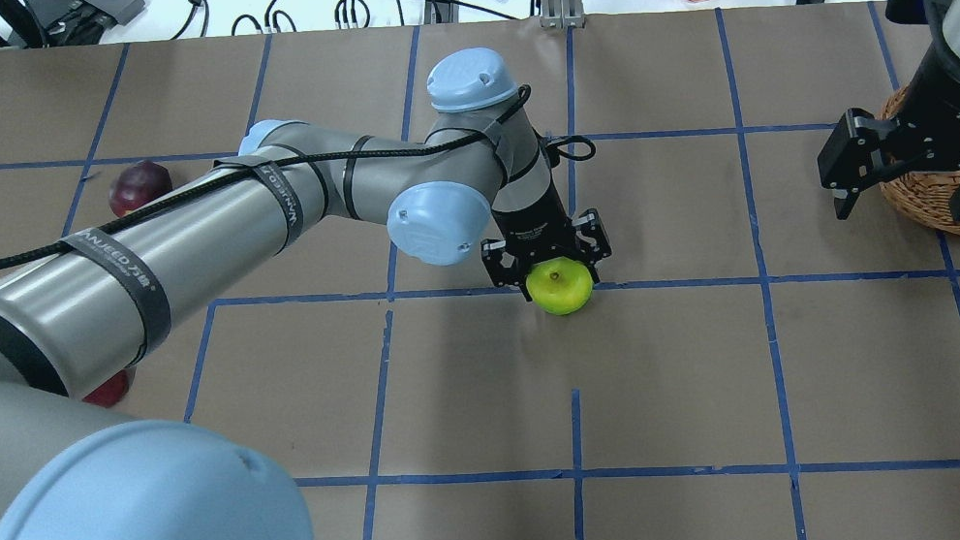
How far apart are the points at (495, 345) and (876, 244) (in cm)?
51.2
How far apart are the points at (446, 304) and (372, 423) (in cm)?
17.4
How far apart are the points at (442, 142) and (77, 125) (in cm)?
81.1
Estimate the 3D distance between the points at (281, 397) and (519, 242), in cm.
36.9
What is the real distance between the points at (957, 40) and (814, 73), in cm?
65.5
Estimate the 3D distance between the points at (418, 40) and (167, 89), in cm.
40.0
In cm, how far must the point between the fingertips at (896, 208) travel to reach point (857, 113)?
12.0
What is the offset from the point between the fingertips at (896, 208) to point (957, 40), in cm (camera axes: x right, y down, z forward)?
-4.7, -7.6, -16.5
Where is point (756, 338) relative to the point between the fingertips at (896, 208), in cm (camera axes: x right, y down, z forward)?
-3.4, 12.4, 28.2
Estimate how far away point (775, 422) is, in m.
0.800
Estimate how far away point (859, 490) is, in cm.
76.4
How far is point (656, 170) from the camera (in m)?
0.951
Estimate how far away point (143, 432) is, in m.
0.249
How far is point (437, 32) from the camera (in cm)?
108.8
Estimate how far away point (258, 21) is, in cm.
119.1
